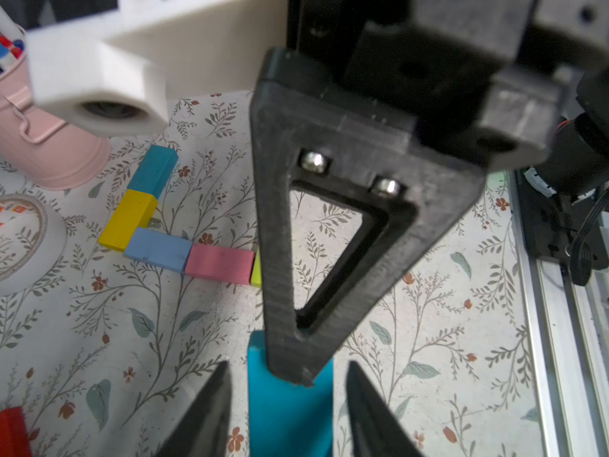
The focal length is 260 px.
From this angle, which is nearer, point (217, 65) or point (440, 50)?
point (440, 50)

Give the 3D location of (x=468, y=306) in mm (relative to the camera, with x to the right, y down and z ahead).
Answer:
(155, 70, 256)

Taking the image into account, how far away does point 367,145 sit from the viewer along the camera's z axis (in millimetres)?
67

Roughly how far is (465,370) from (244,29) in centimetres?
28.0

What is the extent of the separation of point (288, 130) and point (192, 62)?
0.05 meters

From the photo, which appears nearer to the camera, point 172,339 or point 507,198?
point 172,339

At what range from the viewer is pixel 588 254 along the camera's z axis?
269 mm

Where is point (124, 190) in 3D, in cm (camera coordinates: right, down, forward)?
(-20.7, -4.0, 28.0)

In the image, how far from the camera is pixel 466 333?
24.6 cm

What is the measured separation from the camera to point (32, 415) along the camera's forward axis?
0.624ft

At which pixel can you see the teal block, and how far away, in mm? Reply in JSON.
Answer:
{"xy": [289, 418], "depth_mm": 90}

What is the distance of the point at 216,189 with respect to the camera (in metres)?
0.29

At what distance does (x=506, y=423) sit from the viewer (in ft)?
0.72

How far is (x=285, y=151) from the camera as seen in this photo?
6.7 cm

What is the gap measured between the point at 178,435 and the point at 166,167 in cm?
27.8

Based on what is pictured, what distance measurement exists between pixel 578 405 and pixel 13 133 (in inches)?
20.84

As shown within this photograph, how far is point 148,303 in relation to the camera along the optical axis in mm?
233

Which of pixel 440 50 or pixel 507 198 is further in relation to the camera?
pixel 507 198

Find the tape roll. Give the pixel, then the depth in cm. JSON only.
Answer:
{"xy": [0, 246], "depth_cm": 24.2}

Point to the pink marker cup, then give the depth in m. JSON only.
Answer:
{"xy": [19, 130], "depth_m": 0.205}
